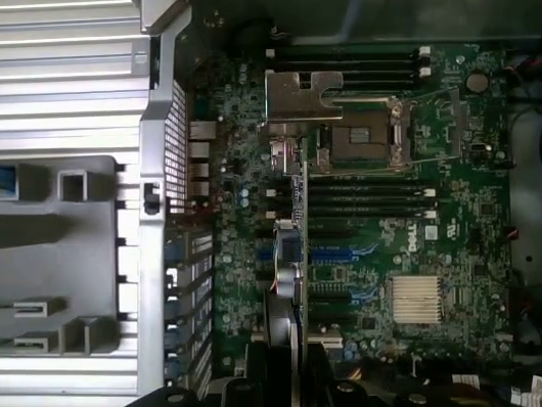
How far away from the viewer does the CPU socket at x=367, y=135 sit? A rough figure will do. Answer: 40 centimetres
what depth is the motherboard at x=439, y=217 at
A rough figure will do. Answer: 39 centimetres
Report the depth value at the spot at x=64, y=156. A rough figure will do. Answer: 42 centimetres
